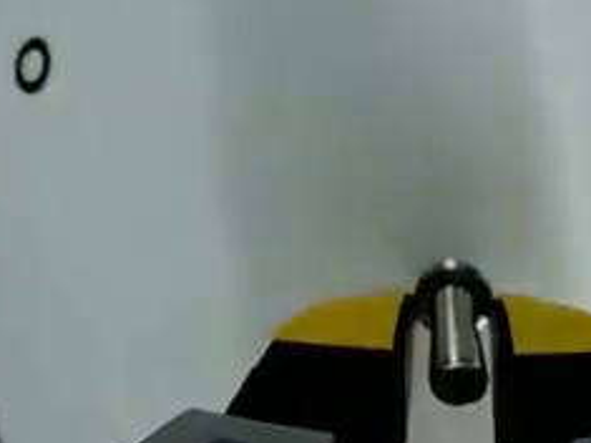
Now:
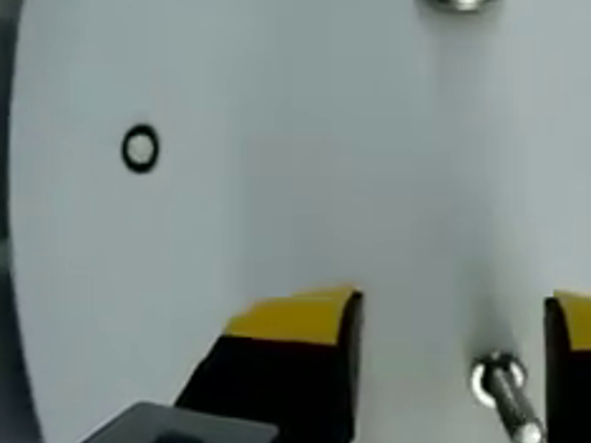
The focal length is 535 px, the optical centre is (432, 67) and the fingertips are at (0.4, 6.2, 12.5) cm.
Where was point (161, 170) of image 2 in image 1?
[53, 84]
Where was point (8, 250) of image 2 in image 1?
out of view
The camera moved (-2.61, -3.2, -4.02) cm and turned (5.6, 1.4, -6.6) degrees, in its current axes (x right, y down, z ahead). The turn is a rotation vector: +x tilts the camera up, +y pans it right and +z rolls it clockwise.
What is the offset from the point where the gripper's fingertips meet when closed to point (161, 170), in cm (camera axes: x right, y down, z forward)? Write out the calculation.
In image 1: (53, 84)
Lens distortion: too large to triangulate
Depth by eye ~ 18.1 cm
Right of the camera ~ -10.2 cm
Down from the camera ~ 3.9 cm
From the fingertips = (right, down, depth) - fingertips = (-10.2, 3.9, 18.1) - (0.4, 6.2, 12.5) = (-10.6, -2.3, 5.6) cm
Between the fingers? no
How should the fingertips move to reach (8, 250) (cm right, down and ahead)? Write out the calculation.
In image 1: out of view, so can't triangulate
Depth by eye ~ 17.4 cm
Right of the camera ~ -19.1 cm
Down from the camera ~ 8.2 cm
From the fingertips = (right, down, depth) - fingertips = (-19.1, 8.2, 17.4) - (0.4, 6.2, 12.5) = (-19.5, 2.0, 4.9) cm
Between the fingers? no
